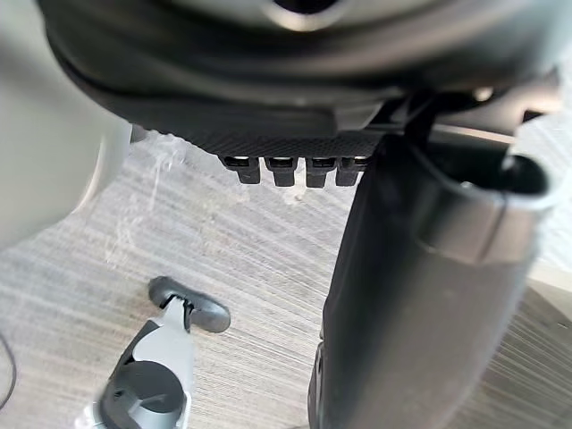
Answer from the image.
depth to the spot at (x=289, y=397): 703 mm
the spot at (x=96, y=302) vs the spot at (x=448, y=343) closest: the spot at (x=448, y=343)
sensor-to-spot at (x=296, y=269) distance: 637 mm
